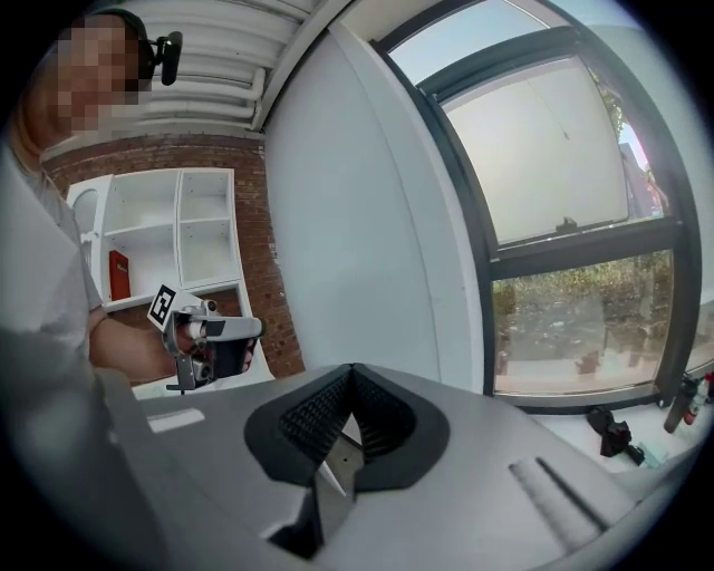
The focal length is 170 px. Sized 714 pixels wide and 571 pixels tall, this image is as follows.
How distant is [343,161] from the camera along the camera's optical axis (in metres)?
0.569

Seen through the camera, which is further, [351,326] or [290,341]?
[290,341]

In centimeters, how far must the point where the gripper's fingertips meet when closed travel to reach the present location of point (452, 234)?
37.6

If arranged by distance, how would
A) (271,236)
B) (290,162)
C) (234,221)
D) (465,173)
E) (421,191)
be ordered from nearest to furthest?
1. (421,191)
2. (465,173)
3. (234,221)
4. (290,162)
5. (271,236)

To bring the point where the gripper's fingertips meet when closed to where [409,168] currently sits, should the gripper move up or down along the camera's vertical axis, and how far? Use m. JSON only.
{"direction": "up", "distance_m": 0.358}

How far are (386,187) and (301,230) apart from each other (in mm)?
550

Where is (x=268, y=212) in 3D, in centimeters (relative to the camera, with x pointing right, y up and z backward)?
(-68.6, 55.5, -117.4)

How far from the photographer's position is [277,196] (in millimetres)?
1045

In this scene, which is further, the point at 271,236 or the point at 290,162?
the point at 271,236

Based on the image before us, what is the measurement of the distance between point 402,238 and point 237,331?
17.57 inches

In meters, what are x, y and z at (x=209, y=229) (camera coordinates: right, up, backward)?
(-0.814, 0.301, -0.736)

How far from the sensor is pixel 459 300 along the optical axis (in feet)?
1.212

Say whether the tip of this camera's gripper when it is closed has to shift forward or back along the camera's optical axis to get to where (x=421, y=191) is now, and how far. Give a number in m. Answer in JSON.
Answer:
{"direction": "forward", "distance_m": 0.277}

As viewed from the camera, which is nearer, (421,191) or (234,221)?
(421,191)

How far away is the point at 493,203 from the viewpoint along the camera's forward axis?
1.711 feet

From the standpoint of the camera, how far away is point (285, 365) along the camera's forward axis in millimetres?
1125

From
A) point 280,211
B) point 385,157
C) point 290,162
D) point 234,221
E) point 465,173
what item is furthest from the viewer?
point 280,211

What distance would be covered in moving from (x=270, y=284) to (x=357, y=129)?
1.068 metres

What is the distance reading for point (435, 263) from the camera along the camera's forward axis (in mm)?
397

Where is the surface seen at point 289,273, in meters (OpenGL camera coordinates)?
(-0.443, 0.065, -1.075)

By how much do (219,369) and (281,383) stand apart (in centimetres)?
21.7

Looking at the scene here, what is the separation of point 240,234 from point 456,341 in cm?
134.1

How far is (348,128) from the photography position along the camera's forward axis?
20.22 inches

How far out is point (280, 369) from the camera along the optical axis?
1.098m

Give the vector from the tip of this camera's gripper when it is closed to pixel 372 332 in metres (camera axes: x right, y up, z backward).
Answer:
(0.067, -0.135, -0.519)

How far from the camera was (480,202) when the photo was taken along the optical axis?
1.712 feet

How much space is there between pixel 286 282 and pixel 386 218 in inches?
35.81
